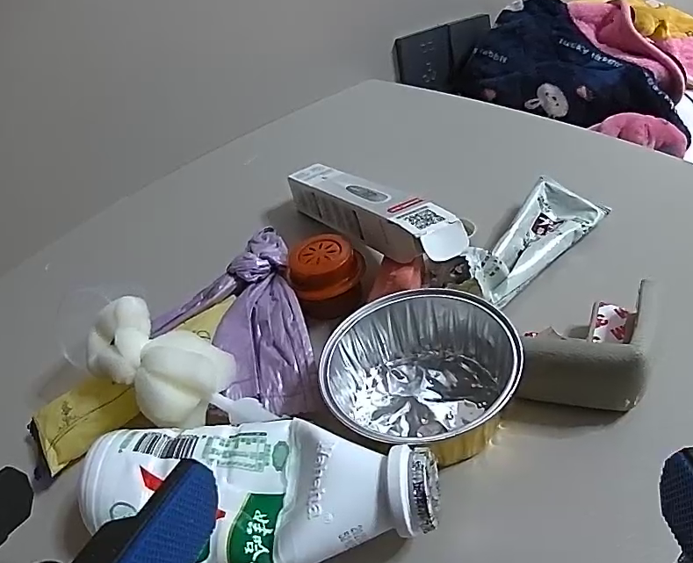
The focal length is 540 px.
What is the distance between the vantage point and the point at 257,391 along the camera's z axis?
0.813ft

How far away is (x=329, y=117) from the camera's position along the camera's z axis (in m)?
0.533

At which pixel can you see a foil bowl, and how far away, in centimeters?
(416, 367), 24.5 centimeters

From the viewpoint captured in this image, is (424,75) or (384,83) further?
(424,75)

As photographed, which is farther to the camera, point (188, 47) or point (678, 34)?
point (678, 34)

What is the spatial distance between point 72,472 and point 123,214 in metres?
0.273

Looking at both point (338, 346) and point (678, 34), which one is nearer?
point (338, 346)

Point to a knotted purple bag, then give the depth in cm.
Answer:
(269,323), 26.9 cm

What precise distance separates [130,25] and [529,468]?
459 mm

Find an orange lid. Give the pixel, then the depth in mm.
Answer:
(325, 266), 278 mm

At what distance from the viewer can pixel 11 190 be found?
1.325 feet

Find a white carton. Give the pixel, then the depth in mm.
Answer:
[366, 209], 285 mm

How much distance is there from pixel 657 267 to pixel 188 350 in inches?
9.99

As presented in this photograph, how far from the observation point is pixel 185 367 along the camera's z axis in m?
0.228

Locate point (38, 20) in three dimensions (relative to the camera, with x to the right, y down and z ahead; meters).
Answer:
(-0.266, -0.214, 0.357)

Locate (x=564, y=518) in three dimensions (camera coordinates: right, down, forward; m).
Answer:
(0.080, 0.090, 0.178)

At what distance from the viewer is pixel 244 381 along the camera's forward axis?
25.2 cm

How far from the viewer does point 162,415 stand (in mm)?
223

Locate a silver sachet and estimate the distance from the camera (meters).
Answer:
[546, 231], 0.299 meters

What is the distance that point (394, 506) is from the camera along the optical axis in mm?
162

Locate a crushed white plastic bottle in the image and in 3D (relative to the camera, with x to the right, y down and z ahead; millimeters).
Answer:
(277, 500), at (-27, 77, 182)

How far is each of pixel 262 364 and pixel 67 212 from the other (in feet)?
1.017

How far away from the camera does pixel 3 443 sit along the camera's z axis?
0.879 ft
